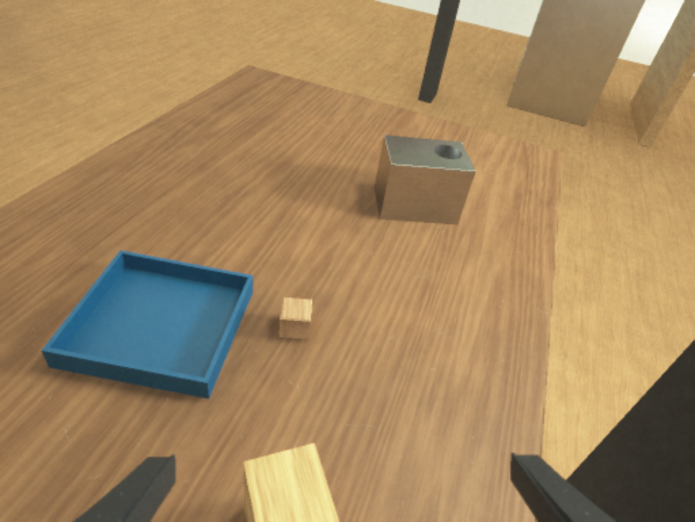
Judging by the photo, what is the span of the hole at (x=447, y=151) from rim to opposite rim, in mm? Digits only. 30
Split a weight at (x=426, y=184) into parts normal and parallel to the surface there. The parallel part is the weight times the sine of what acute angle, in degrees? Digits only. 90
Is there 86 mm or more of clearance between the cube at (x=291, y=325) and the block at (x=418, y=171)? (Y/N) Y
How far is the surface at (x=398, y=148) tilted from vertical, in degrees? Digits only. 90
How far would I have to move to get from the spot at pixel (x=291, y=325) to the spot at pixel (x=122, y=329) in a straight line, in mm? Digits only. 123
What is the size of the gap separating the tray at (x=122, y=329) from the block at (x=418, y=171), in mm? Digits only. 166
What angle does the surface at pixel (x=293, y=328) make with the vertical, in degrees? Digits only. 0
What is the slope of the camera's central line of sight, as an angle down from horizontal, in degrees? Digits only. 41
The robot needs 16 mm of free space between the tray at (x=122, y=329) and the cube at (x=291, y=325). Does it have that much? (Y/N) Y
